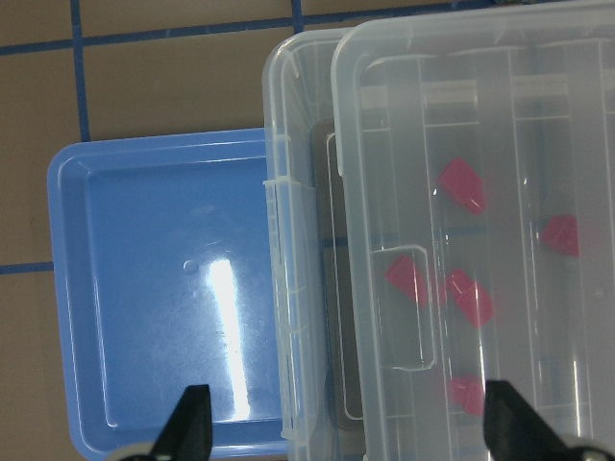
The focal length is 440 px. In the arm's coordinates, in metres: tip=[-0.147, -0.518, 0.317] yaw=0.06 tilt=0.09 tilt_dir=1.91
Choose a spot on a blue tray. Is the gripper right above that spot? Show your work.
Blue tray: pixel (160, 237)
Spot straight below the gripper: (329, 279)
Error right in the picture ~ -0.181 m
Error up in the picture ~ 0.046 m
Picture right, in the arm's axes = (cos(yaw), sin(yaw)) = (cos(0.06), sin(0.06)) = (0.998, 0.060)
Picture up, in the arm's axes = (-sin(yaw), cos(yaw)) = (-0.060, 0.998)
Move = error right * picture right + error up * picture up = -0.181 * (0.998, 0.060) + 0.046 * (-0.060, 0.998) = (-0.183, 0.035) m
Goal = tip + move = (-0.147, -0.518) + (-0.183, 0.035) = (-0.330, -0.483) m
Distance to move = sqrt((-0.183)**2 + 0.035**2) = 0.186 m
Lined up (within 0.02 m)? 0.186 >= 0.02, so no
